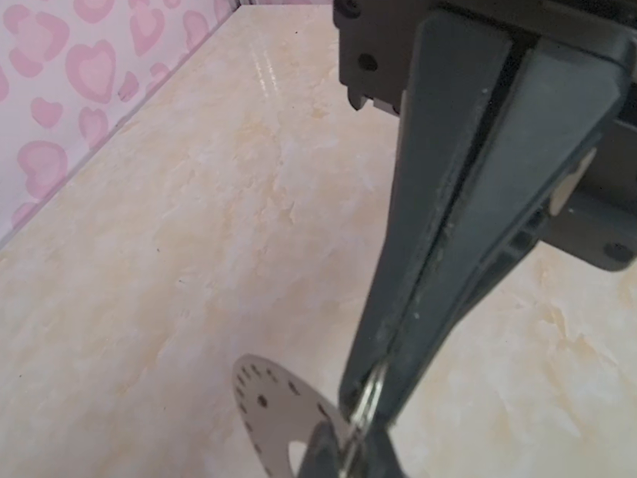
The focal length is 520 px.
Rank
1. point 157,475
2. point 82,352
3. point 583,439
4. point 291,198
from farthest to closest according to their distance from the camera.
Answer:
point 291,198 → point 82,352 → point 157,475 → point 583,439

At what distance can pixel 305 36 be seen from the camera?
0.673m

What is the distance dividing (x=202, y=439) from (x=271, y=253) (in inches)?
5.56

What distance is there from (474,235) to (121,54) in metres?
0.661

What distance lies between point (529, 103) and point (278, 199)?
1.284ft

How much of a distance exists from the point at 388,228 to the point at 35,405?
38.9 centimetres

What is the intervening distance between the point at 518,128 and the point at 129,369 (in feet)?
1.209

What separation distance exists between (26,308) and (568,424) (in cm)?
42.8

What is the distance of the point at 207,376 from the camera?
38.5 cm

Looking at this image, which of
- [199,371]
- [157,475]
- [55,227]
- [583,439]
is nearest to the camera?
[583,439]

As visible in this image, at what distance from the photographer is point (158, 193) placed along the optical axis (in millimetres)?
529

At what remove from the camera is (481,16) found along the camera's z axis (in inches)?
4.24

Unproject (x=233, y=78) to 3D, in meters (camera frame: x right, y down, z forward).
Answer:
(-0.108, -0.194, 0.644)

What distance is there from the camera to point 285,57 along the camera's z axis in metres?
0.648

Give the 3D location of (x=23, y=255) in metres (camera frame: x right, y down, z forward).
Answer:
(-0.279, 0.010, 0.517)

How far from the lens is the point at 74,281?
47.9cm

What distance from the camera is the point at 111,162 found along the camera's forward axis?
0.586 metres

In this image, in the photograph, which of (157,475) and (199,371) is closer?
(157,475)

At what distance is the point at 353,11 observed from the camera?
0.414 feet

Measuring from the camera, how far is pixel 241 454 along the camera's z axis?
1.134ft

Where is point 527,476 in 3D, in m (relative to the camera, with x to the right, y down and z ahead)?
(0.115, 0.118, 0.298)

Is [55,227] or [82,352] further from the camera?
[55,227]

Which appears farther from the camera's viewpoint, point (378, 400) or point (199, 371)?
point (199, 371)
